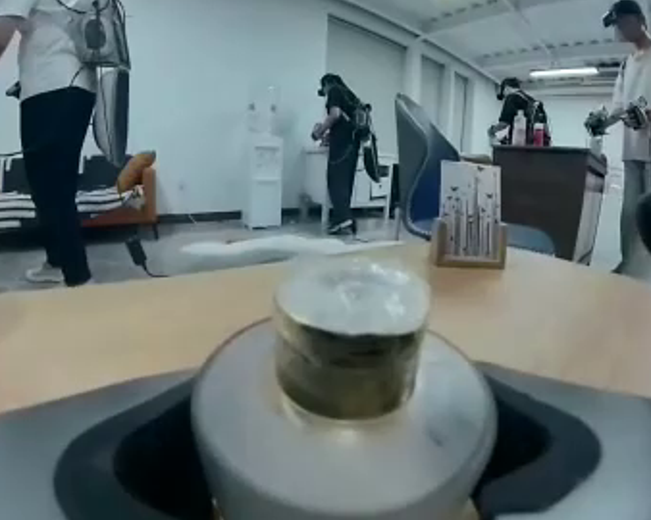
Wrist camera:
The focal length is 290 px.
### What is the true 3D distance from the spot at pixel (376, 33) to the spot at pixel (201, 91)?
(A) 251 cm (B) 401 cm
A

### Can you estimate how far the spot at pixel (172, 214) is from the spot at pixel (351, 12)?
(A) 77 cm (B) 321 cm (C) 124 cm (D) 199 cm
B

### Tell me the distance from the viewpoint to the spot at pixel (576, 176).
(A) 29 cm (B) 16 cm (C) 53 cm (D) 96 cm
D

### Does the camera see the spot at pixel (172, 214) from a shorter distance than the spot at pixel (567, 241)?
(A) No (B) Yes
A

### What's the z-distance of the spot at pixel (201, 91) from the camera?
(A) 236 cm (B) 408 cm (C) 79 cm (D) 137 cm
A

